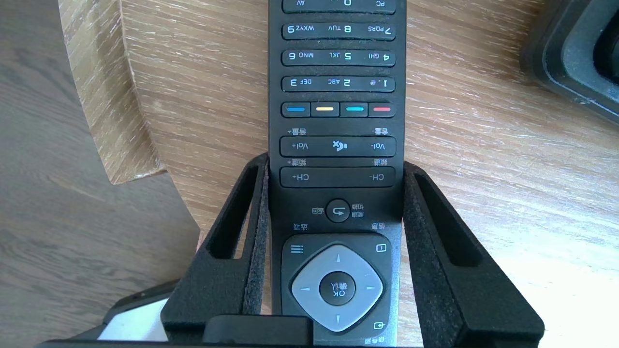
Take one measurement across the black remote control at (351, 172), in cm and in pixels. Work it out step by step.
Actual size ≈ 4.8 cm
Edge pixels: (269, 171), (402, 173)
Size in the image = √((402 − 269)² + (173 − 171)²) = 133 px
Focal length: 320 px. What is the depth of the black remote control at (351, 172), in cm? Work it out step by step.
Distance = focal length × actual size / size in the image = 320 × 4.8 / 133 = 11.5 cm
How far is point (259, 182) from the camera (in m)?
0.107
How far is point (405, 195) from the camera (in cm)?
11.3
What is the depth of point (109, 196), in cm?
75.7
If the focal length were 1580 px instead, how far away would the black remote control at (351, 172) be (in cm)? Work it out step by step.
Distance = focal length × actual size / size in the image = 1580 × 4.8 / 133 = 57.0 cm
